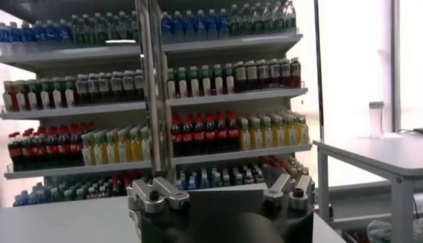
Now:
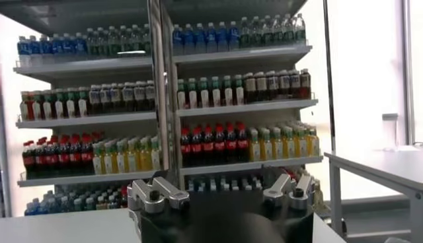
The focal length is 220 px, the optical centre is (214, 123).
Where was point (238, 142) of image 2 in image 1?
[228, 132]
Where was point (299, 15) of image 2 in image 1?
[290, 3]
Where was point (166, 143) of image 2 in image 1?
[157, 133]
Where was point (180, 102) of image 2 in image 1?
[170, 92]
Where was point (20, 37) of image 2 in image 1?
[0, 24]
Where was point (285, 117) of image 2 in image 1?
[275, 106]
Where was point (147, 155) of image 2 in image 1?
[138, 145]
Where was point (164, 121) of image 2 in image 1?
[154, 111]
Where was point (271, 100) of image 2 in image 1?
[262, 89]
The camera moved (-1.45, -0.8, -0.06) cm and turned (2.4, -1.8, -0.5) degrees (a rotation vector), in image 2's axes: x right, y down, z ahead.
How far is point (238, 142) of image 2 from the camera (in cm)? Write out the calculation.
In image 1: (228, 132)
Lens distortion: small
Without the rotation = (228, 132) rotated by (-2.4, 1.8, 0.5) degrees = (235, 141)
Parallax in x = 235 - 238 = -3 px, too small to triangulate
Depth by eye ≈ 136.1 cm
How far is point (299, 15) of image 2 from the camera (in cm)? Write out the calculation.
In image 1: (290, 3)
Lens distortion: small
Without the rotation = (290, 3) rotated by (-2.4, 1.8, 0.5) degrees = (297, 14)
Parallax in x = 297 - 299 = -2 px, too small to triangulate
Depth by eye ≈ 138.9 cm
